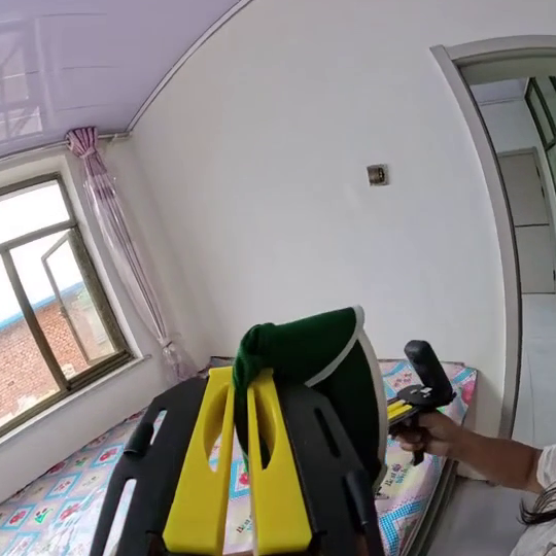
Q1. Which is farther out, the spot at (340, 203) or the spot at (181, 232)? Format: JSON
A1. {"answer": "spot at (181, 232)"}

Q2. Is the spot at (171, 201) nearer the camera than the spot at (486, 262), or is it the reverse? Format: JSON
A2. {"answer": "spot at (486, 262)"}

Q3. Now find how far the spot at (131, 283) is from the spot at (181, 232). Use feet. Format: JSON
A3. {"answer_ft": 2.0}

